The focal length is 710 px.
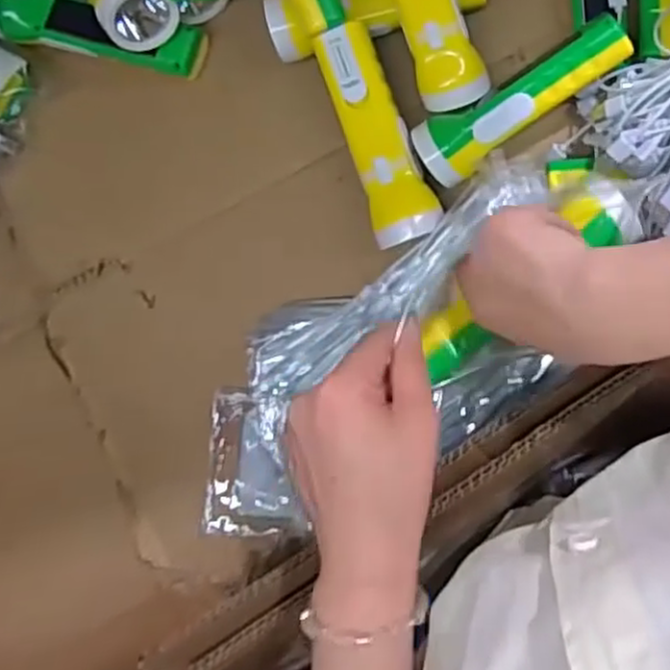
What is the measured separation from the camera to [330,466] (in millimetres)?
344

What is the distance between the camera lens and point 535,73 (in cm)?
44.9

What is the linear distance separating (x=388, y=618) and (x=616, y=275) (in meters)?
0.175

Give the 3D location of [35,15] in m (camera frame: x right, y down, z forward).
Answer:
(-0.222, -0.248, 0.561)

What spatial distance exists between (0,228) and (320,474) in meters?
0.422

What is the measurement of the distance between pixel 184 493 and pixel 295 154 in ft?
0.918

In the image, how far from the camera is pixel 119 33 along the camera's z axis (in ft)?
1.702

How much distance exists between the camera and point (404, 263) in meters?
0.512

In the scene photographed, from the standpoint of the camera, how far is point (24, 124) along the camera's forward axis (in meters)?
0.610

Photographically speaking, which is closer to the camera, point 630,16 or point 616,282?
point 616,282

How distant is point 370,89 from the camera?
19.47 inches

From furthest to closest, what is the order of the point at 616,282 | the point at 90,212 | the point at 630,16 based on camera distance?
the point at 90,212, the point at 630,16, the point at 616,282

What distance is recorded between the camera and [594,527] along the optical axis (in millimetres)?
284

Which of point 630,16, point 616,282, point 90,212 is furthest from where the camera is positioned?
point 90,212

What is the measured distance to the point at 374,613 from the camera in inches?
13.14

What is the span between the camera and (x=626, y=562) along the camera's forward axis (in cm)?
24.4

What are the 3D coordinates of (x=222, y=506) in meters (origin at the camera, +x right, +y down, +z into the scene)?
(-0.073, 0.119, 0.601)

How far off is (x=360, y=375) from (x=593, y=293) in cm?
11.7

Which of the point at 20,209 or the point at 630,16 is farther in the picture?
the point at 20,209

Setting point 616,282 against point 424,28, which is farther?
point 424,28

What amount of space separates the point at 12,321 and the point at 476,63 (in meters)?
0.437

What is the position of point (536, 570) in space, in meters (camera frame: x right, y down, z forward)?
(0.080, 0.087, 0.283)
